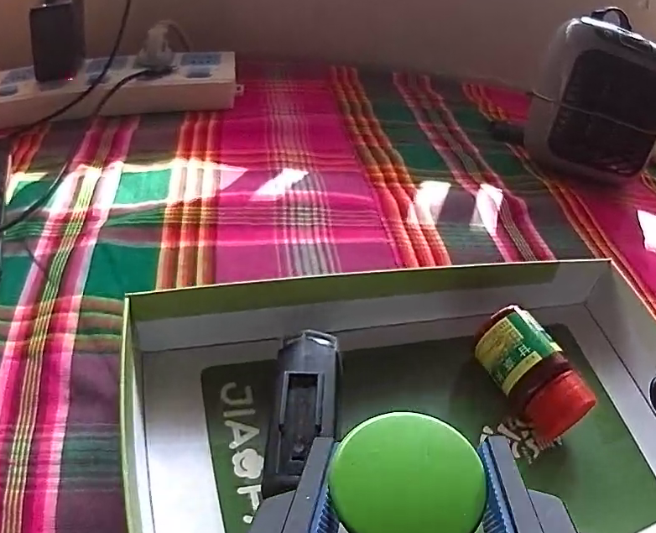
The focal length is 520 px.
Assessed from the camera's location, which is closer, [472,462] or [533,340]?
[472,462]

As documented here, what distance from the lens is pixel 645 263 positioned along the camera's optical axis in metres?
0.322

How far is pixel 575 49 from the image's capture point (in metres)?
0.337

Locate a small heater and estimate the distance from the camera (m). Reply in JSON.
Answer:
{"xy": [605, 101], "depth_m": 0.352}

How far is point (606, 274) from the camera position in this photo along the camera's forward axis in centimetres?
25.4

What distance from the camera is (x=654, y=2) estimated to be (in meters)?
0.466

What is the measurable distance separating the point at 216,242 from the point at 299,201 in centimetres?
5.8

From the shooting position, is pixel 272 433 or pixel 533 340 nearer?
pixel 272 433

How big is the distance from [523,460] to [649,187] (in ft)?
1.200

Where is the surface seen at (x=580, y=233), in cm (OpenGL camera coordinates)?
(17.8, 2.6, -33.7)

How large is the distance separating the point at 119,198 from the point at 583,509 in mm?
297

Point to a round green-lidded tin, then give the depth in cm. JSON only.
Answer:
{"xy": [408, 488], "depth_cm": 9.6}

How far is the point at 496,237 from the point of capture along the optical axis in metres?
0.316

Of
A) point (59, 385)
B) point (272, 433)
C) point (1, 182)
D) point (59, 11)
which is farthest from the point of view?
point (59, 11)

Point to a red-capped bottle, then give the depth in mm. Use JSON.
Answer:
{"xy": [533, 370], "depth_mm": 194}

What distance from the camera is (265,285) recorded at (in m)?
0.208

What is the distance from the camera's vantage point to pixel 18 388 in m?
0.193

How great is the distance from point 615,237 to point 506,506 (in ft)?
1.055

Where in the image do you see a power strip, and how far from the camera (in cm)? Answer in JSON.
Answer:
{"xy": [184, 91], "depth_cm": 38.3}

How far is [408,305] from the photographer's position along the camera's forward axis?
23.4 centimetres

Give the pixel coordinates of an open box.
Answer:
(139,420)

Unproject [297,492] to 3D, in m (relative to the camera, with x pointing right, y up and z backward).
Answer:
(-0.007, -0.044, -0.095)
